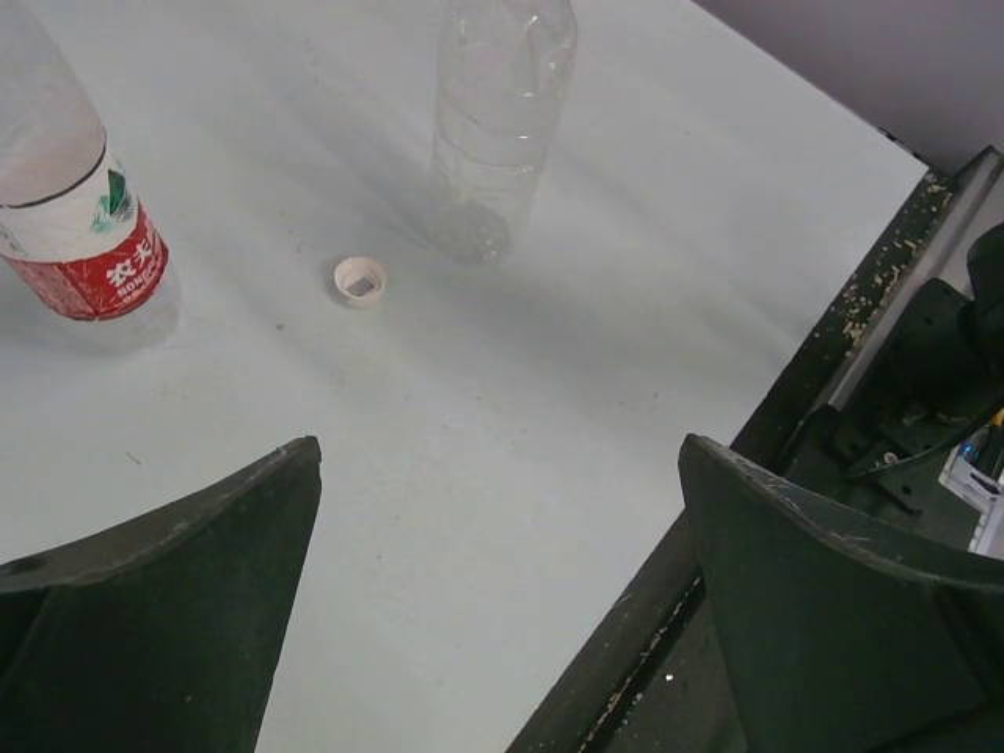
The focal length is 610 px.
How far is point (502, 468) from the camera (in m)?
0.35
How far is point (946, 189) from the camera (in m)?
0.56
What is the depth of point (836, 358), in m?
0.44
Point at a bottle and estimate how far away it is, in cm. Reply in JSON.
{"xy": [507, 50], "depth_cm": 29.3}
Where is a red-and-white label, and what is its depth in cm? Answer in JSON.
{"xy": [85, 247], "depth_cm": 25.8}
